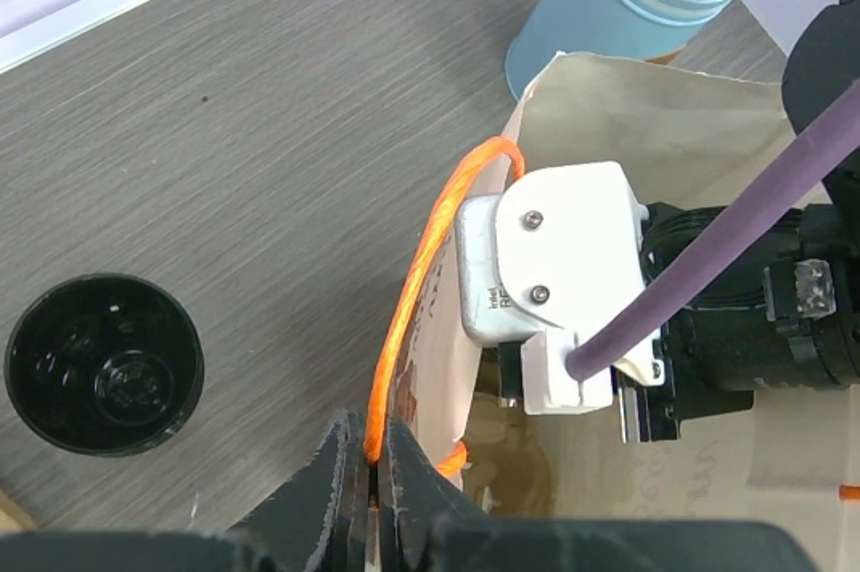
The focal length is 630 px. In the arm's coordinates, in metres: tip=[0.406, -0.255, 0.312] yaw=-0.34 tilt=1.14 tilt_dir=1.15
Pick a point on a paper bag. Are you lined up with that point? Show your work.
Paper bag: at (692, 137)
Going straight down, the gripper lands at: (292, 482)
Offset right in the image ≈ 0.142 m
Offset up in the image ≈ 0.129 m
Image right, in the arm's axes = (cos(yaw), sin(yaw)) = (cos(-0.34), sin(-0.34)) = (0.943, -0.333)
Image up, in the arm's axes = (-sin(yaw), cos(yaw)) = (0.333, 0.943)
Move = offset right × image right + offset up × image up = 0.142 × (0.943, -0.333) + 0.129 × (0.333, 0.943) = (0.177, 0.074) m
New position = tip + move = (0.406, -0.255) + (0.177, 0.074) = (0.583, -0.181) m
Distance to move = √(0.177² + 0.074²) = 0.192 m
Lined up (within 0.02 m)? 0.192 ≥ 0.02, so no
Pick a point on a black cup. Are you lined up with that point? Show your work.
Black cup: at (105, 360)
Going straight down, the gripper lands at: (292, 482)
Offset right in the image ≈ -0.118 m
Offset up in the image ≈ 0.069 m
Image right, in the arm's axes = (cos(yaw), sin(yaw)) = (cos(-0.34), sin(-0.34)) = (0.943, -0.333)
Image up, in the arm's axes = (-sin(yaw), cos(yaw)) = (0.333, 0.943)
Move = offset right × image right + offset up × image up = -0.118 × (0.943, -0.333) + 0.069 × (0.333, 0.943) = (-0.088, 0.104) m
New position = tip + move = (0.406, -0.255) + (-0.088, 0.104) = (0.318, -0.151) m
Distance to move = √((-0.088)² + 0.104²) = 0.136 m
Lined up (within 0.02 m)? 0.136 ≥ 0.02, so no
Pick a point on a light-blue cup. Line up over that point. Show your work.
Light-blue cup: at (598, 7)
Going straight down, the gripper lands at: (292, 482)
Offset right in the image ≈ 0.180 m
Offset up in the image ≈ 0.302 m
Image right, in the arm's axes = (cos(yaw), sin(yaw)) = (cos(-0.34), sin(-0.34)) = (0.943, -0.333)
Image up, in the arm's axes = (-sin(yaw), cos(yaw)) = (0.333, 0.943)
Move = offset right × image right + offset up × image up = 0.180 × (0.943, -0.333) + 0.302 × (0.333, 0.943) = (0.270, 0.225) m
New position = tip + move = (0.406, -0.255) + (0.270, 0.225) = (0.676, -0.030) m
Distance to move = √(0.270² + 0.225²) = 0.351 m
Already lined up (within 0.02 m)? 0.351 ≥ 0.02, so no
